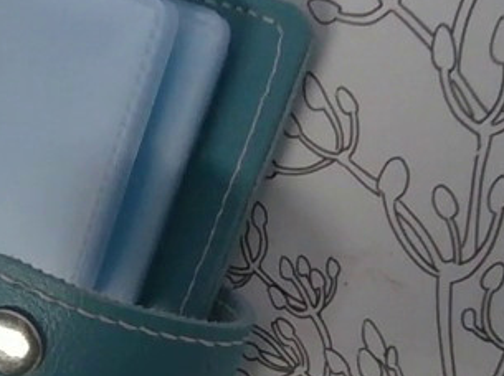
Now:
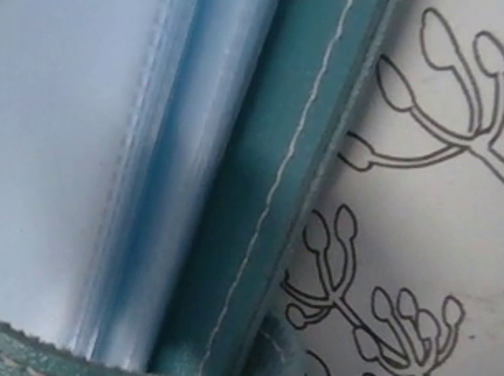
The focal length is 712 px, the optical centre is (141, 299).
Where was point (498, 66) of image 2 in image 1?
[351, 108]
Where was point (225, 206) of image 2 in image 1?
[178, 203]
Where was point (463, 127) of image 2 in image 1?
[332, 147]
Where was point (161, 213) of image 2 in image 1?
[133, 208]
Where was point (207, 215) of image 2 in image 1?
[165, 209]
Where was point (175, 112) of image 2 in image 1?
[143, 138]
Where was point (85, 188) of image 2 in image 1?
[75, 193]
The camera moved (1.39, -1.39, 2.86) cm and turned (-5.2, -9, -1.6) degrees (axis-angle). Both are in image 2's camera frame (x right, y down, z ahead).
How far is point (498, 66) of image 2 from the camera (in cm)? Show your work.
Match in image 1: (351, 108)
Lens distortion: small
Corrected for the turn = (351, 108) rotated by (5.2, 9, 1.6) degrees = (495, 30)
Parallax in y = 30 - 66 = -36 px
Pixels from centre = 30 - 299 = -269 px
Depth = (focal length · move down - pixels from centre · move ahead) / parallax = (712 · (-1.39) - (-269) · 2.86) / (-36) = (-989.68 - (-769.34)) / (-36) = -220.34 / (-36) = 6.1 cm
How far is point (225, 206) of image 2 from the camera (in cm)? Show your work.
Match in image 1: (178, 203)
Lens distortion: small
Corrected for the turn = (178, 203) rotated by (5.2, 9, 1.6) degrees = (297, 136)
Parallax in x = 297 - 225 = 72 px
Pixels from centre = 297 - 141 = 156 px
Depth = (focal length · move right - pixels from centre · move ahead) / parallax = (712 · 1.39 - 156 · 2.86) / 72 = (989.68 - 446.16) / 72 = 543.52 / 72 = 7.5 cm
